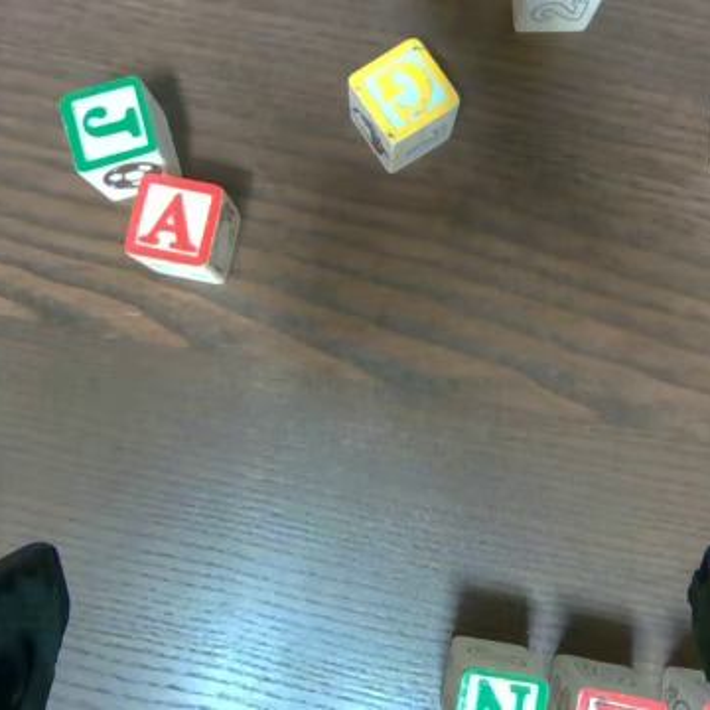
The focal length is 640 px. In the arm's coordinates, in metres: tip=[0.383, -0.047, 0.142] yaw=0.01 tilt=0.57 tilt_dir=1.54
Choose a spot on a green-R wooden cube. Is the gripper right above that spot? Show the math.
Green-R wooden cube: pixel (113, 111)
Going straight down, the gripper lands at: (360, 487)
Offset right in the picture ≈ -0.090 m
Offset up in the picture ≈ 0.134 m
Picture right, in the arm's axes = (cos(yaw), sin(yaw)) = (cos(0.01), sin(0.01)) = (1.000, 0.010)
Picture up, in the arm's axes = (-sin(yaw), cos(yaw)) = (-0.010, 1.000)
Move = offset right × picture right + offset up × picture up = -0.090 × (1.000, 0.010) + 0.134 × (-0.010, 1.000) = (-0.091, 0.133) m
New position = tip + move = (0.383, -0.047) + (-0.091, 0.133) = (0.292, 0.086) m
Length of the move = √((-0.091)² + 0.133²) = 0.161 m
Lined up (within 0.02 m)? 0.161 ≥ 0.02, so no
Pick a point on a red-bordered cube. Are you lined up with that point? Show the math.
Red-bordered cube: pixel (186, 217)
Going straight down, the gripper lands at: (360, 487)
Offset right in the picture ≈ -0.062 m
Offset up in the picture ≈ 0.096 m
Picture right, in the arm's axes = (cos(yaw), sin(yaw)) = (cos(0.01), sin(0.01)) = (1.000, 0.010)
Picture up, in the arm's axes = (-sin(yaw), cos(yaw)) = (-0.010, 1.000)
Move = offset right × picture right + offset up × picture up = -0.062 × (1.000, 0.010) + 0.096 × (-0.010, 1.000) = (-0.063, 0.095) m
New position = tip + move = (0.383, -0.047) + (-0.063, 0.095) = (0.320, 0.048) m
Length of the move = √((-0.063)² + 0.095²) = 0.114 m
Lined up (within 0.02 m)? 0.114 ≥ 0.02, so no
